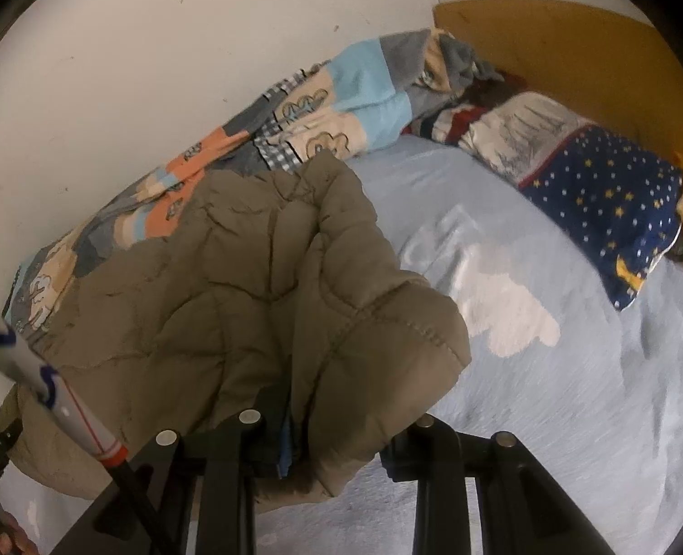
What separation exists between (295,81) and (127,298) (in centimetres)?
57.0

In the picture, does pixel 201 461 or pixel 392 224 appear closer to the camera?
pixel 201 461

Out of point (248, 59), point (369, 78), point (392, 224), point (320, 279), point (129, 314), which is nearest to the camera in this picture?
point (320, 279)

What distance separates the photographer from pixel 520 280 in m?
0.262

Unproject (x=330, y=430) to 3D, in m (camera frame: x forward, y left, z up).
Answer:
(0.080, 0.003, -0.049)

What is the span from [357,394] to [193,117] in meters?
1.022

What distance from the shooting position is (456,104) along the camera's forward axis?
51.7 cm

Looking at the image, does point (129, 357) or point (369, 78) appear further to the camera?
point (369, 78)

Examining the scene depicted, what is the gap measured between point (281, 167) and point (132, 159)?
73.7 cm

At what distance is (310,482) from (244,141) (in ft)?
2.071

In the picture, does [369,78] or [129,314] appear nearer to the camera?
[129,314]

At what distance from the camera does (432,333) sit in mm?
77

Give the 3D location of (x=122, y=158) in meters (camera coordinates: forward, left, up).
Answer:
(0.712, 0.793, 0.450)

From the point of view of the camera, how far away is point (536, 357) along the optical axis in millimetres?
199

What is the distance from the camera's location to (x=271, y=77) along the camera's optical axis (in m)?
0.745

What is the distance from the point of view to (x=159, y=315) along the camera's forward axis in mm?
173

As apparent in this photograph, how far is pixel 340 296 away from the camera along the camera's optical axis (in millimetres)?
98

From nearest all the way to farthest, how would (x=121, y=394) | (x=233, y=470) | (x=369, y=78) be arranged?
1. (x=233, y=470)
2. (x=121, y=394)
3. (x=369, y=78)

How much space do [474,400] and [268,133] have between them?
1.936 ft

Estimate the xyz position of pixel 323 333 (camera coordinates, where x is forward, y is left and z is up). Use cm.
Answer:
(9.4, 0.6, -1.9)

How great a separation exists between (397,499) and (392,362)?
0.162 metres

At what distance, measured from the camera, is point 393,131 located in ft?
1.663

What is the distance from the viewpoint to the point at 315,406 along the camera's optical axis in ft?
0.287
